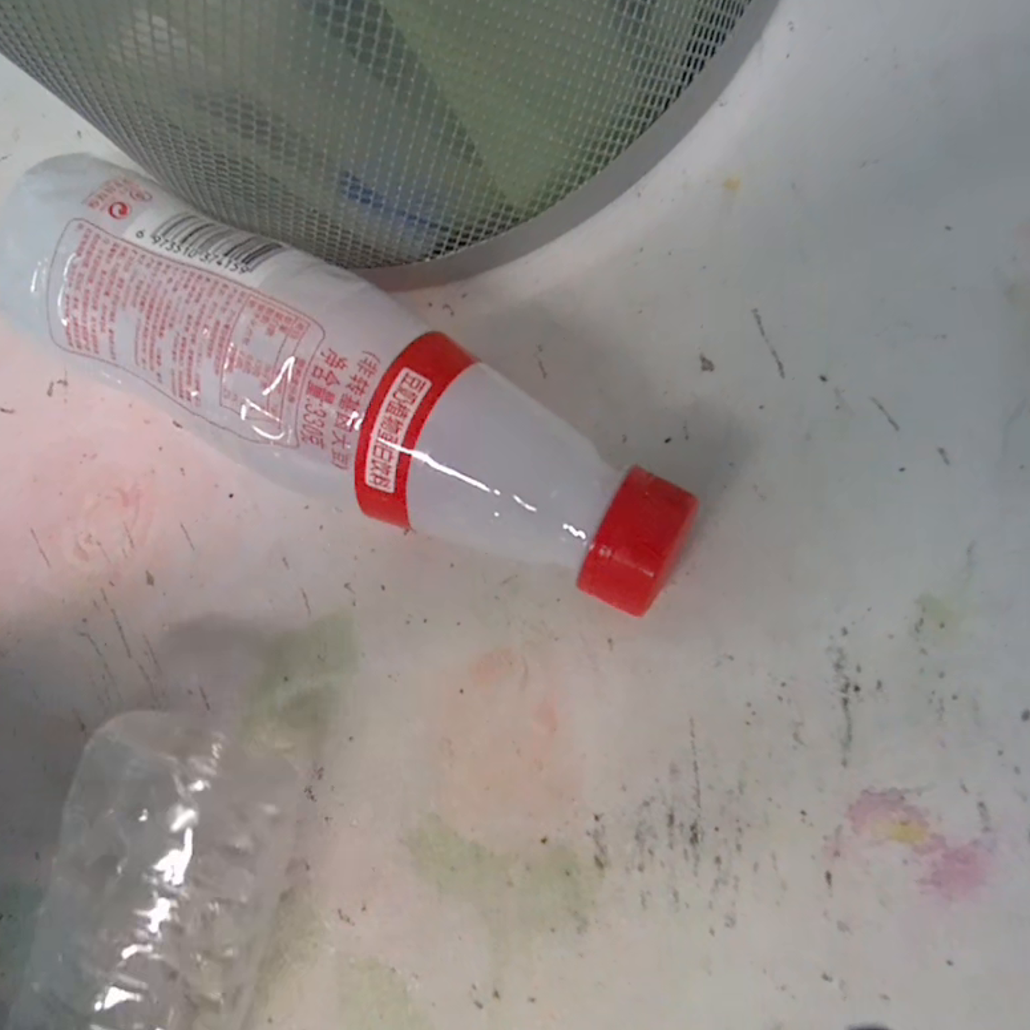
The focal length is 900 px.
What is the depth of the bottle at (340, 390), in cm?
23.8
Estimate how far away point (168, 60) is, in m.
0.18
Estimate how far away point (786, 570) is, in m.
0.21
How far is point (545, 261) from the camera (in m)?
0.25
